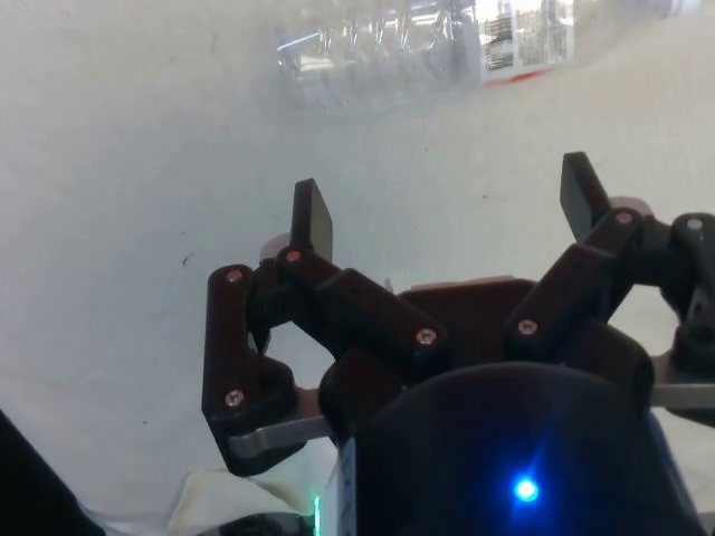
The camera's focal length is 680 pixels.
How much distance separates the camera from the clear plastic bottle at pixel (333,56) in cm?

39.7 centimeters

